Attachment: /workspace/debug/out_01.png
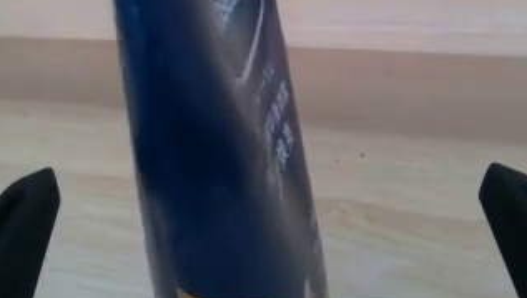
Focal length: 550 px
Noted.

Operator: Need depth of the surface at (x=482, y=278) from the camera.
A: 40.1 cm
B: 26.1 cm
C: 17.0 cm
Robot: B
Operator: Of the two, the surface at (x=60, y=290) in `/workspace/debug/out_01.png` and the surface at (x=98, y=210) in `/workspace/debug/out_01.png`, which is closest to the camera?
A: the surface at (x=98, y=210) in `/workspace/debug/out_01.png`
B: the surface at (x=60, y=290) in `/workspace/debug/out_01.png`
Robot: B
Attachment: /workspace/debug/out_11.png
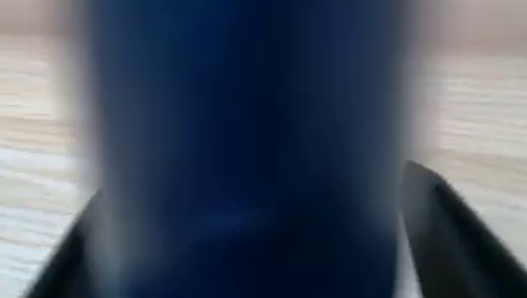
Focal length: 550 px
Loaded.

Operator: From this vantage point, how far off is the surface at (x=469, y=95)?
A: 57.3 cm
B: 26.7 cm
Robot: B
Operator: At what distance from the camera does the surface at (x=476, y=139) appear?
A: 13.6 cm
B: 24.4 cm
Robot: B
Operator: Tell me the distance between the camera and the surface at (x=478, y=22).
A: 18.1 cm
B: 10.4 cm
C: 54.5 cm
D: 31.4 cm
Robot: D
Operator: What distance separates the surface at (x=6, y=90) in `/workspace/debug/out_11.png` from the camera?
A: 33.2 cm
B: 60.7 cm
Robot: A
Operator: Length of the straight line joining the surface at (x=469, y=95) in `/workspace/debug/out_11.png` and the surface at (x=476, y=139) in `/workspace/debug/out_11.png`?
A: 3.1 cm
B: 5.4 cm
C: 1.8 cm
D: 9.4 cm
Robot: A
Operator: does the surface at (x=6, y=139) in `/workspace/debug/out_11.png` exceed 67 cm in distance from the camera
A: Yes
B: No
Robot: B
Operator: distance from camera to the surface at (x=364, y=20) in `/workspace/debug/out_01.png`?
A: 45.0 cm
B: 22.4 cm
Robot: A
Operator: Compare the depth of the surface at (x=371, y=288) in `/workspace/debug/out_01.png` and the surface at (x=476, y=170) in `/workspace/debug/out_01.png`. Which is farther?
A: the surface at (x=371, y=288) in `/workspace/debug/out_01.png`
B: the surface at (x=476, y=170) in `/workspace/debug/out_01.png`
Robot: B
